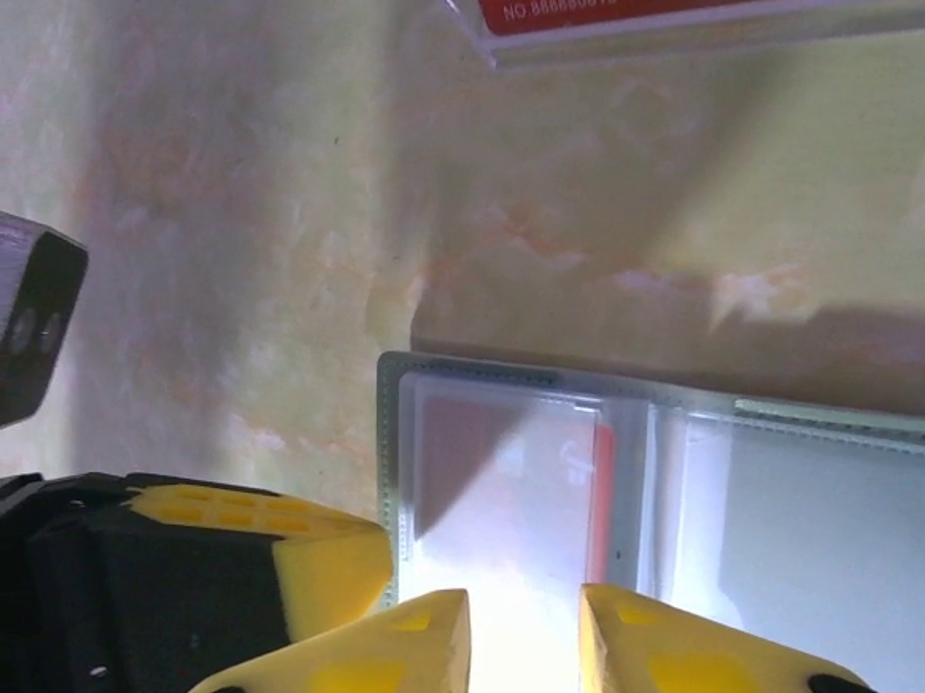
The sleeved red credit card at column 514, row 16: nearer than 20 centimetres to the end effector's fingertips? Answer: yes
